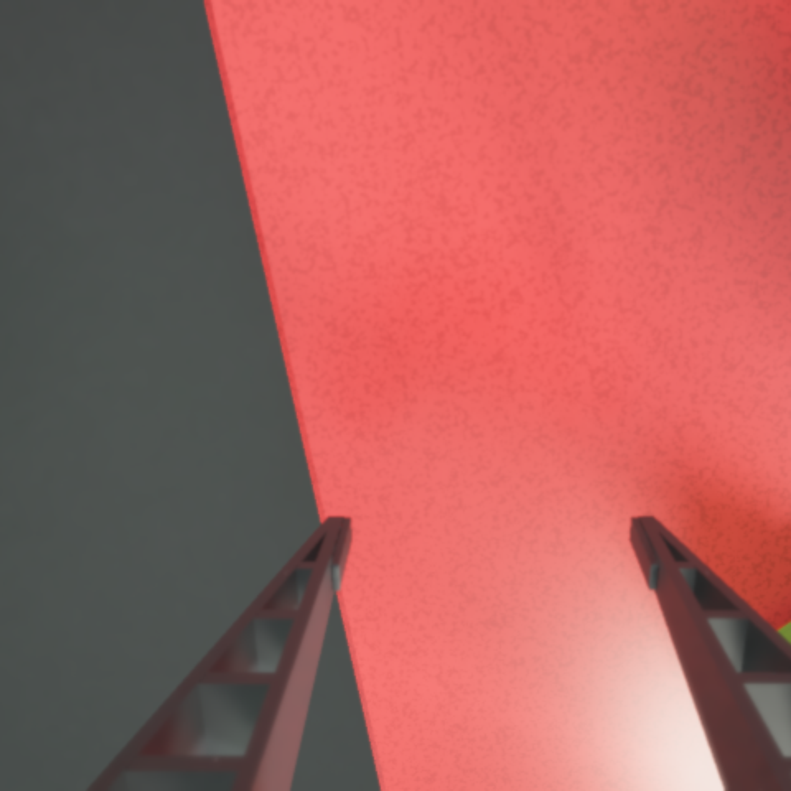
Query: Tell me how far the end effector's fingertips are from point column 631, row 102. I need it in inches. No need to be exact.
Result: 4 inches
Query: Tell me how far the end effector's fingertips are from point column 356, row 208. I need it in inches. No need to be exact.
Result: 3 inches
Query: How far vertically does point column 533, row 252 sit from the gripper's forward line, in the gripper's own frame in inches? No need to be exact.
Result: 2 inches up
